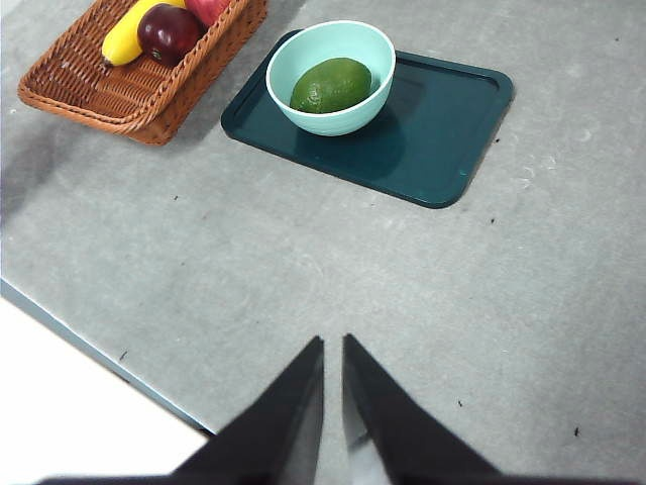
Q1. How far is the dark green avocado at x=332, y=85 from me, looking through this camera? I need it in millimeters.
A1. Approximately 412 millimeters.

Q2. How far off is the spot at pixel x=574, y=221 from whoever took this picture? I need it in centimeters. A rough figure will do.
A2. Approximately 37 centimeters.

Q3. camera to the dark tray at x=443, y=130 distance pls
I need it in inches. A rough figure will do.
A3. Approximately 17 inches.

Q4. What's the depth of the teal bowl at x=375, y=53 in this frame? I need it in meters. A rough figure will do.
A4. Approximately 0.43 meters.

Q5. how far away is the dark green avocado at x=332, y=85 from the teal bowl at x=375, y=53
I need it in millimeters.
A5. Approximately 60 millimeters.

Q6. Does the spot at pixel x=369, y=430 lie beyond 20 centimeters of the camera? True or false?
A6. False.

